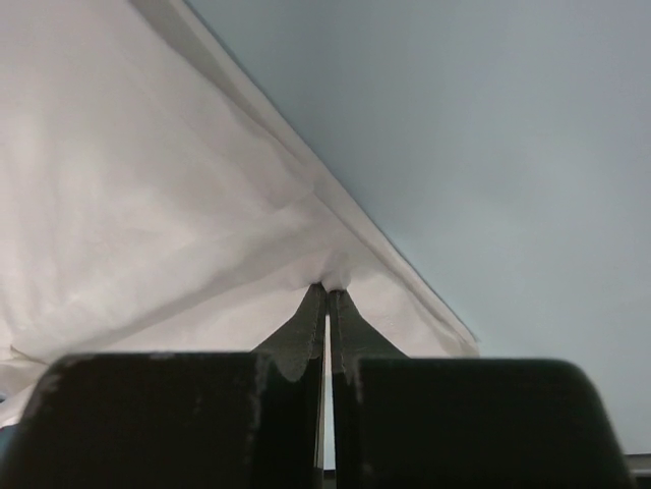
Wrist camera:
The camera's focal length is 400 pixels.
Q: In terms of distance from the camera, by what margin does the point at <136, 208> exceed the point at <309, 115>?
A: 1.3 inches
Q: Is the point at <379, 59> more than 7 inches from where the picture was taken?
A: no
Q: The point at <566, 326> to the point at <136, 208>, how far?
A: 8.4 inches
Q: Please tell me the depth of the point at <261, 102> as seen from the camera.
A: 5.5 inches
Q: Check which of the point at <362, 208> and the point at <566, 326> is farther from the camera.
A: the point at <566, 326>
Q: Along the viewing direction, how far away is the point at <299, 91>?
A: 5.2 inches
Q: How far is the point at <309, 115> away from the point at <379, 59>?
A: 1.2 inches
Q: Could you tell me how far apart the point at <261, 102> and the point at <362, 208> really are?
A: 2.3 inches
